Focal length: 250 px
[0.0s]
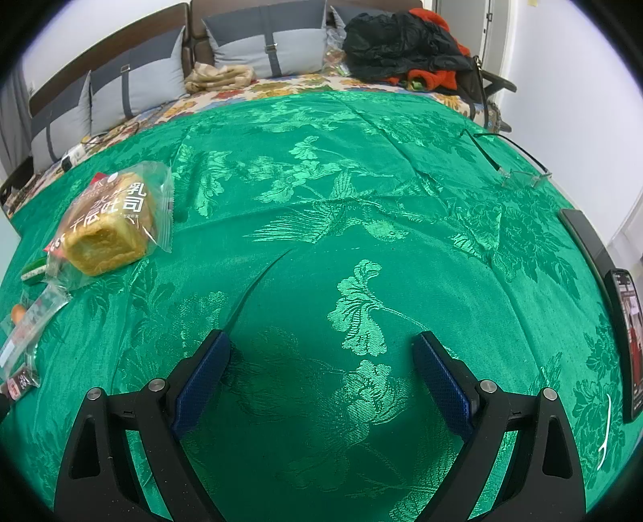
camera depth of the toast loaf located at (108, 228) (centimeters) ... 12.0
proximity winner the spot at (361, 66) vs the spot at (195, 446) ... spot at (195, 446)
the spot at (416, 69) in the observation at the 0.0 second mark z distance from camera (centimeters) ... 69.6
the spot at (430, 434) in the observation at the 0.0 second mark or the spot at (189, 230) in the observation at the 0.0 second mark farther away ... spot at (189, 230) in the observation at the 0.0 second mark
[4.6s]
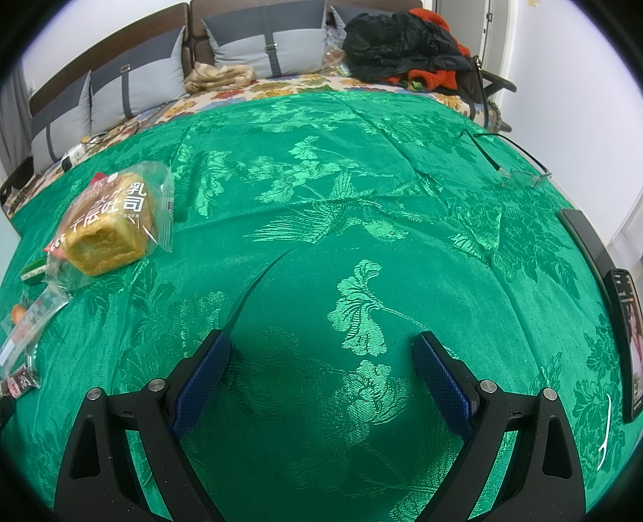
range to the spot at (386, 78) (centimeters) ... 74.4
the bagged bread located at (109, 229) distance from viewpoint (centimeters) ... 11.8
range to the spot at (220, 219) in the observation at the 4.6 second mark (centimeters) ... 16.9
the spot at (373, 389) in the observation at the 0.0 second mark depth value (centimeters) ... 10.3
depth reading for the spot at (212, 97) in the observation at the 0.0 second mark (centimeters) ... 72.1
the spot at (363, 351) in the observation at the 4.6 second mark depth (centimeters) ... 11.4
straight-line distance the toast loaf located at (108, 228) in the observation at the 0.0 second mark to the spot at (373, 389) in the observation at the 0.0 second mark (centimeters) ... 18.5
